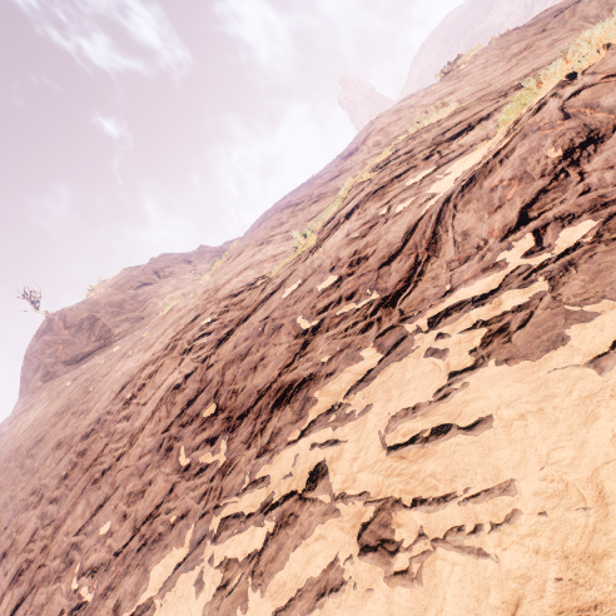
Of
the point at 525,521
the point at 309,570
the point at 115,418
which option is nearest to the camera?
the point at 525,521

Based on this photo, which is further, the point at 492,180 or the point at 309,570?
the point at 492,180

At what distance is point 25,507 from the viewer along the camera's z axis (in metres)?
11.5

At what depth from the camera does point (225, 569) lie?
11.4 ft

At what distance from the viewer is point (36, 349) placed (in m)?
28.6

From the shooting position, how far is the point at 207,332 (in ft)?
31.4

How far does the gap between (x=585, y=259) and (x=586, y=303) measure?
55 cm

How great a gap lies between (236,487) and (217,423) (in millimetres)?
1947

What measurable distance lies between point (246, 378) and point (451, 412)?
4342 millimetres

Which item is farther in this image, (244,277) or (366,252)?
(244,277)

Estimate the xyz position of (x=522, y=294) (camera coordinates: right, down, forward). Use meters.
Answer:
(1.63, -0.10, 3.22)

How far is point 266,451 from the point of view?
15.0 ft

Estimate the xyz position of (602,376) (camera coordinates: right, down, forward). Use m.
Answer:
(1.47, 0.34, 2.15)

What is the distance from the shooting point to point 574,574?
1.55 meters

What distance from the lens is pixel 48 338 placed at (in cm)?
2893

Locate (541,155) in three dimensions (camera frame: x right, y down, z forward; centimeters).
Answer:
(225, -148, 410)

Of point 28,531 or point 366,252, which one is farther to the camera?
point 28,531

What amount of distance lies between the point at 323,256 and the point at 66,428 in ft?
37.2

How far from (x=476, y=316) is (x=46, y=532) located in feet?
36.4

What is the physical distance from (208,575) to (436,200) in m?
5.07

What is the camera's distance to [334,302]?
6.00 metres

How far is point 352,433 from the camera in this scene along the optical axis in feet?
11.3

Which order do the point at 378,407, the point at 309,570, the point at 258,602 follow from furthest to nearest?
the point at 378,407, the point at 258,602, the point at 309,570
